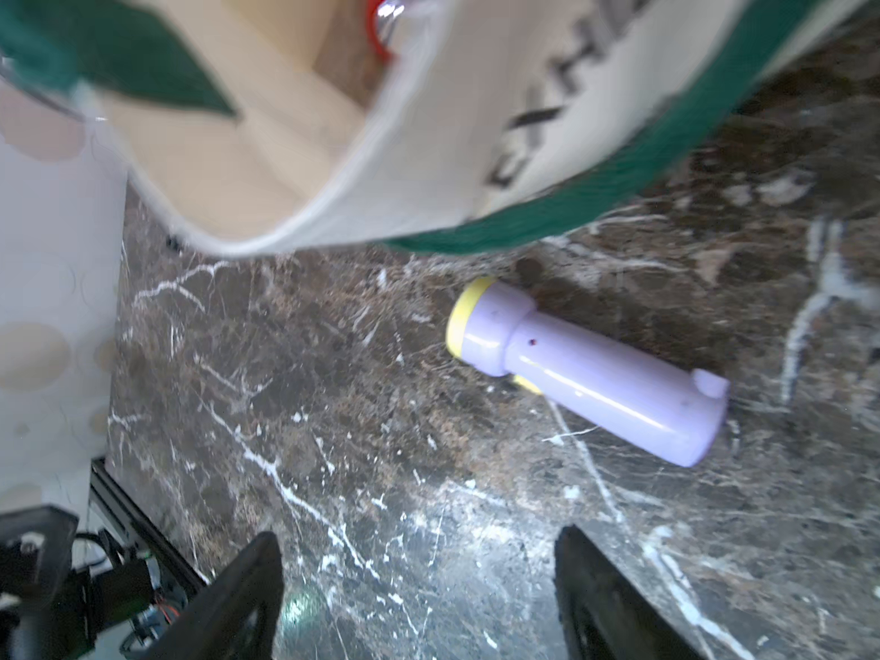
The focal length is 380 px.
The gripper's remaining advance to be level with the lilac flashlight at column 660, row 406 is 6.4 cm.
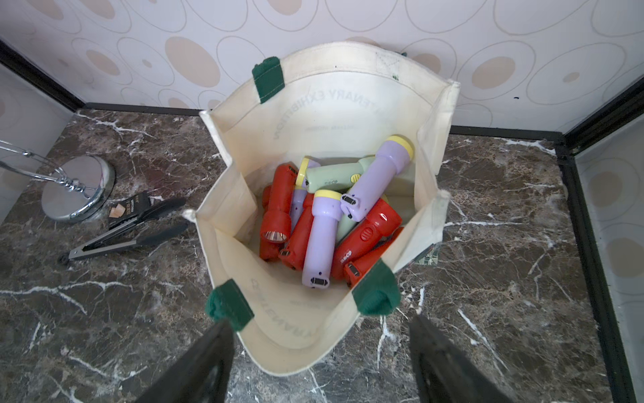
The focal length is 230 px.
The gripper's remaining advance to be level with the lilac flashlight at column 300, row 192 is 26.7 cm.
